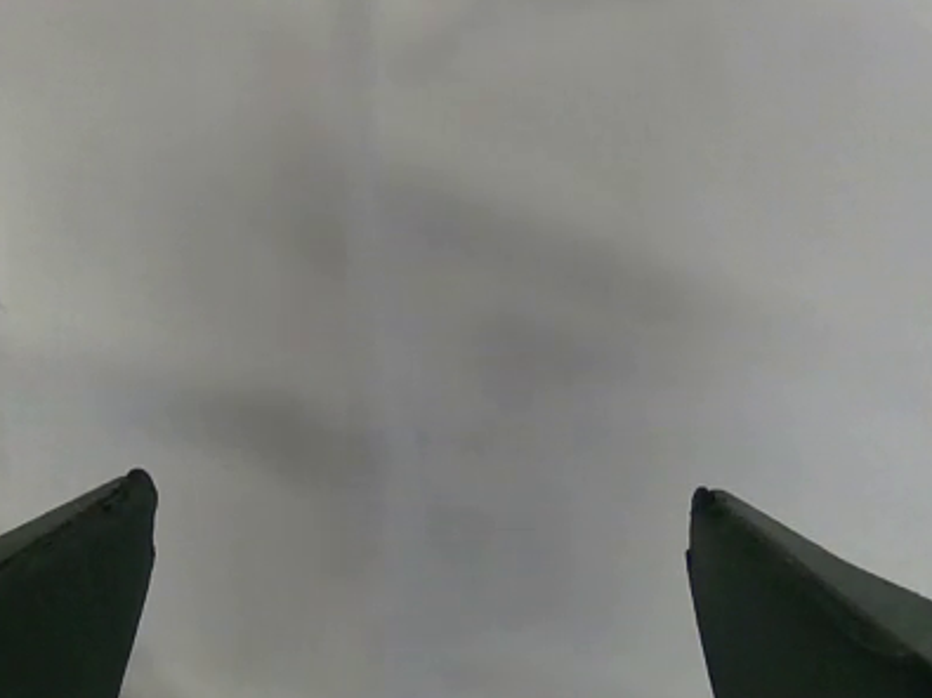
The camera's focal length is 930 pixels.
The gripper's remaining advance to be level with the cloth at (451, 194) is 10.4 cm.
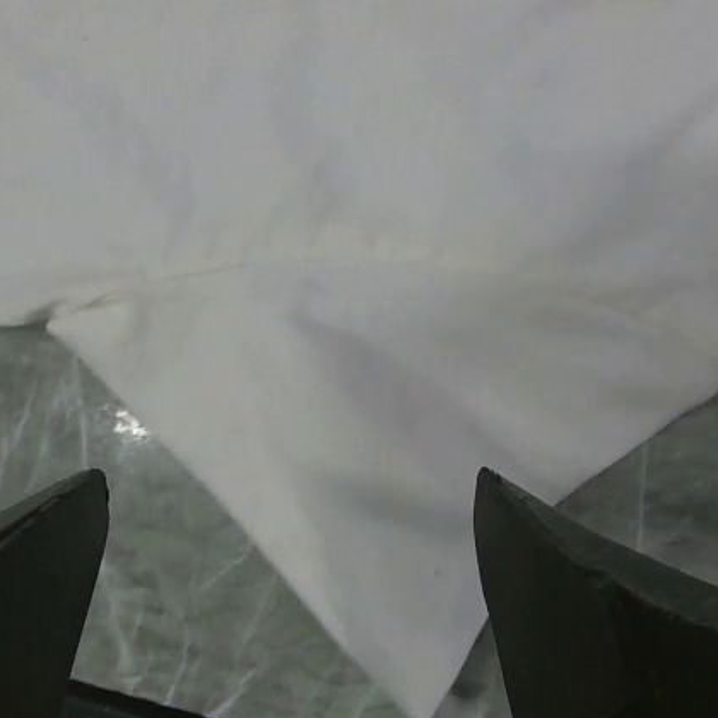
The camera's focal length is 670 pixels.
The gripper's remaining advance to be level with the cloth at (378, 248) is 10.1 cm.
